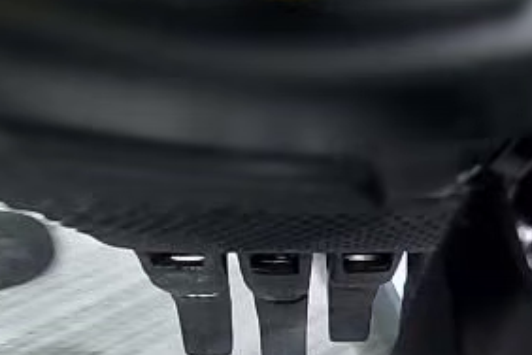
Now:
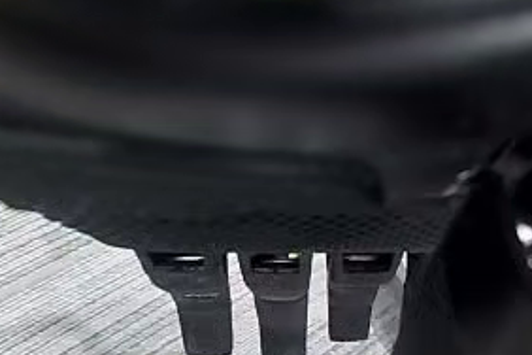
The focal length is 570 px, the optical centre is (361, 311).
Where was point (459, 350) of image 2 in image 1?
on the gripper
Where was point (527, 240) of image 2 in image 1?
on the gripper
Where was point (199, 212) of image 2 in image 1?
on the gripper
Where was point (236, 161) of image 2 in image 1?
on the gripper
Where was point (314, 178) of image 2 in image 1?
on the gripper
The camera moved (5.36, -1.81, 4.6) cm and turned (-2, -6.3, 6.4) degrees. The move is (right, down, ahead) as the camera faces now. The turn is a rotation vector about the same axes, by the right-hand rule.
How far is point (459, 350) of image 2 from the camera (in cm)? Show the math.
In image 1: it moves with the camera, so can't triangulate
Depth ≈ 8.7 cm
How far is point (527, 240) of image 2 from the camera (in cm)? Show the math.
In image 1: it moves with the camera, so can't triangulate
Depth ≈ 7.4 cm
